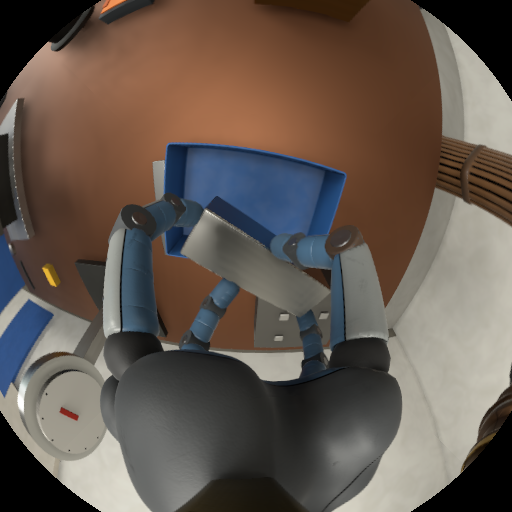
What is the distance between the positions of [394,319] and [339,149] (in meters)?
3.08

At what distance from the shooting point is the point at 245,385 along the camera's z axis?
2.7 centimetres

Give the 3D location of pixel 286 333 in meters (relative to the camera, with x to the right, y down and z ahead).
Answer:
(0.089, 0.226, 0.489)

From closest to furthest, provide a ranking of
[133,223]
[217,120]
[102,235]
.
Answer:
[133,223] → [217,120] → [102,235]

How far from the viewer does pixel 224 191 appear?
406 millimetres

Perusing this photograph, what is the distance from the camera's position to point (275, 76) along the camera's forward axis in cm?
26.2

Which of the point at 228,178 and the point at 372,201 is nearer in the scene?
the point at 228,178

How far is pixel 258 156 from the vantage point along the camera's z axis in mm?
364

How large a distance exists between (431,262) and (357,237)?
285.6cm

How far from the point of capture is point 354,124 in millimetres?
313

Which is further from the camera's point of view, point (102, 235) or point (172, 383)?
point (102, 235)

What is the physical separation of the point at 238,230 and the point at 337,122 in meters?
0.40

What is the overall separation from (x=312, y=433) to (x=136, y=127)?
0.56m

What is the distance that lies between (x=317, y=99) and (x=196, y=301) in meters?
0.70

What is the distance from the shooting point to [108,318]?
0.04 metres

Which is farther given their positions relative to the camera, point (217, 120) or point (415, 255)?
point (415, 255)

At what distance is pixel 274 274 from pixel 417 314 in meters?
3.06

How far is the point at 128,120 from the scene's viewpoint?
29.0 cm

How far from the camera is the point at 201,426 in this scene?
1.8 cm

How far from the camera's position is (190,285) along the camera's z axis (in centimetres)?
56.0

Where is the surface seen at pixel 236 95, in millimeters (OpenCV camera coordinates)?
(-44, -359, 289)

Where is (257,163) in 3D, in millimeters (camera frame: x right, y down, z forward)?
(3, -210, 373)

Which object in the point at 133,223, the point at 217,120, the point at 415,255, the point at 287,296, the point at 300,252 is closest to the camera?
the point at 133,223
